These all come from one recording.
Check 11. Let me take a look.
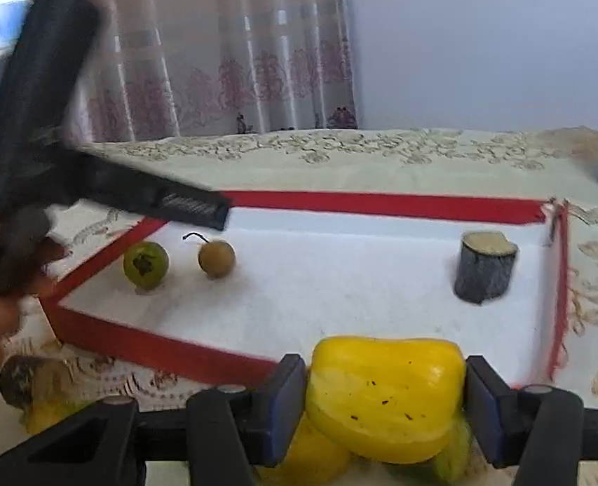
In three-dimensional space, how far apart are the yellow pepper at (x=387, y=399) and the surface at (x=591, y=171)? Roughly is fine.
44 cm
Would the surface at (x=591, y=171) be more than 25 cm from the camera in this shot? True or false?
True
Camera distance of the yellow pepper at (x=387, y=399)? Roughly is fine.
12 cm
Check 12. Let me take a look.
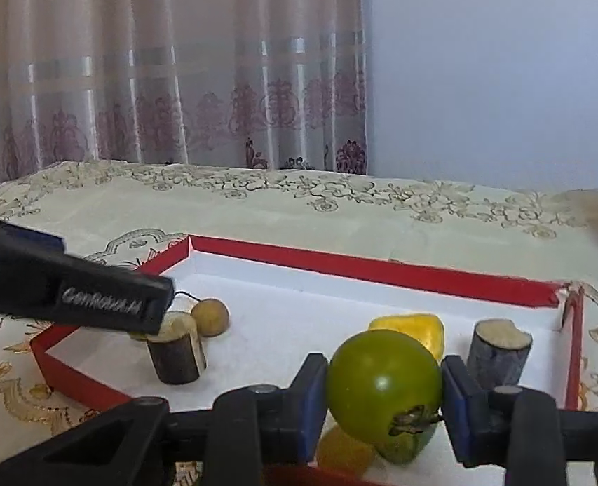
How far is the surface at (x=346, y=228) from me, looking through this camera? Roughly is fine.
53 cm
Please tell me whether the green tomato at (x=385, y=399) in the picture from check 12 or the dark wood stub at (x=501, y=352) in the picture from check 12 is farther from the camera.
The dark wood stub
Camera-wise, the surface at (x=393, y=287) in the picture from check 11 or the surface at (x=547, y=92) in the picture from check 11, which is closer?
The surface at (x=393, y=287) in the picture from check 11
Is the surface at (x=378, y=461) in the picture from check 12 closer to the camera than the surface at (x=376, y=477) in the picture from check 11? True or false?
False
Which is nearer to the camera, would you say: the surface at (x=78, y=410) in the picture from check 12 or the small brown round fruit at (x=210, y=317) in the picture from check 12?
The surface at (x=78, y=410) in the picture from check 12
